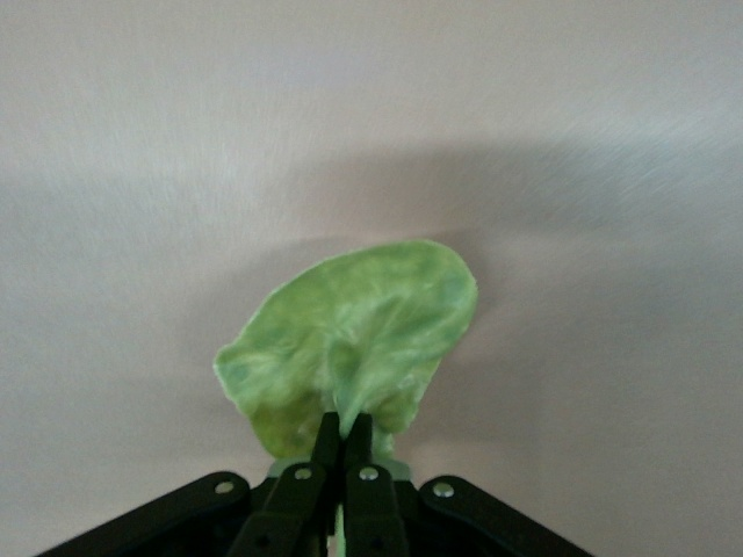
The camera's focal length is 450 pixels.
### Would you mind estimating how wide the lettuce is? (in cm) Answer in a sentence.
It's about 6.3 centimeters across.

### The lettuce: how long? (in cm) Tell me briefly.
Probably 9.6 centimeters.

